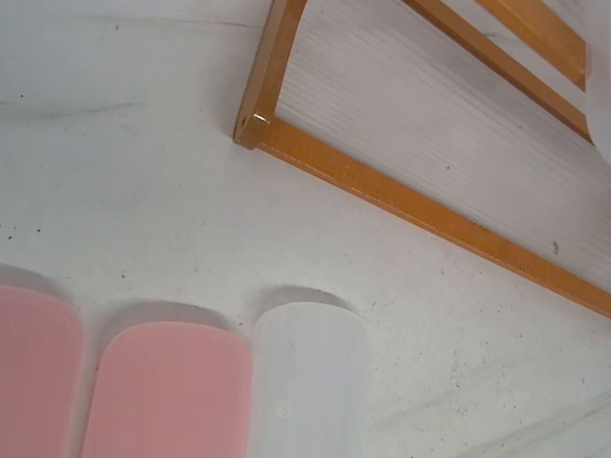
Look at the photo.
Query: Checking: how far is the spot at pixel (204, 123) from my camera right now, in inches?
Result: 11.9 in
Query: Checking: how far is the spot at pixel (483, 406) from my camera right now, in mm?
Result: 366 mm
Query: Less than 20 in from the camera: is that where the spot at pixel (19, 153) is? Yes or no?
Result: yes
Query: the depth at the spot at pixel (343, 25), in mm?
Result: 363 mm
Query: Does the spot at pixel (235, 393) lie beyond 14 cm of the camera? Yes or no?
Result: yes
